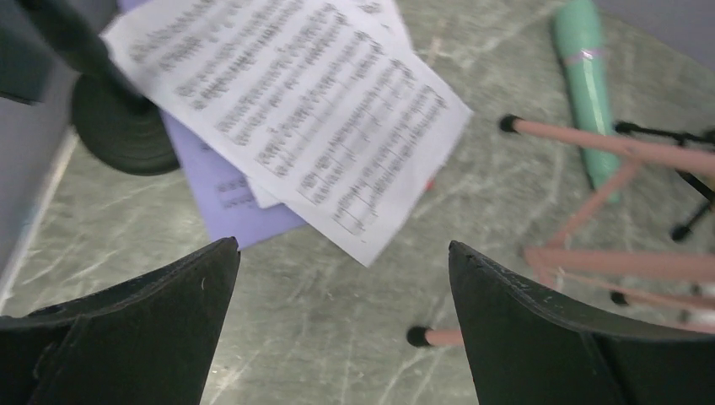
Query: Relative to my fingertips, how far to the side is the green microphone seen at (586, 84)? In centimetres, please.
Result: Right by 26.6 centimetres
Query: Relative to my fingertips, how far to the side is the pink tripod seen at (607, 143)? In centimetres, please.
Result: Right by 20.5 centimetres
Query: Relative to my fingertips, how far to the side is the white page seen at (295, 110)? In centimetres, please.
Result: Left by 5.4 centimetres
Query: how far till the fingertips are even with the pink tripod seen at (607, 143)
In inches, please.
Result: 5.5 inches
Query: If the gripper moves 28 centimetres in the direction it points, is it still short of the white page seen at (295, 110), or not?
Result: No
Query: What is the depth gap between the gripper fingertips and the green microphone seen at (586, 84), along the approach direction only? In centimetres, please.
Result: 28.9 centimetres
